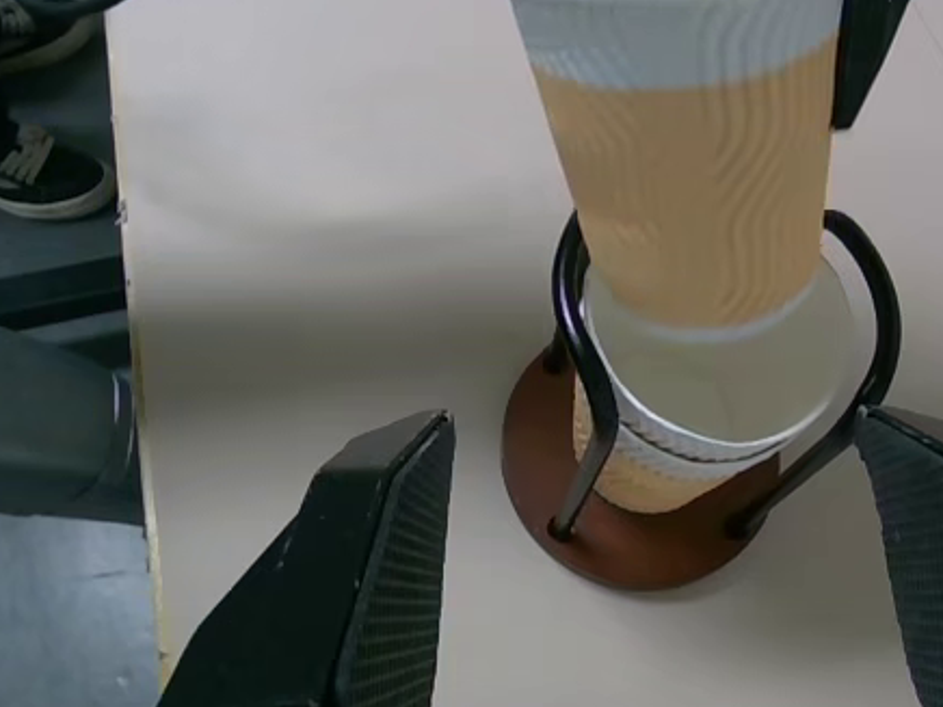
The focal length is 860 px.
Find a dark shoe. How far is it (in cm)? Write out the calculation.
Position in the image: (46, 180)
Edge pixels: (5, 209), (37, 127)
Span in the image = sqrt((37 - 5)^2 + (209 - 127)^2) = 88 px
Physical span ≈ 11.8 cm
Distance = focal length * physical span / span in the image = 860 * 11.8 / 88 = 115.3 cm
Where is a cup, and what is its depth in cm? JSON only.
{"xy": [680, 50], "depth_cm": 12.3}
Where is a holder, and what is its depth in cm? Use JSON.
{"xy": [608, 543], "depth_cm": 31.0}
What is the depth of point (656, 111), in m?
0.133
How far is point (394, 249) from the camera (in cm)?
35.6
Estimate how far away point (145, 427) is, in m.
0.319
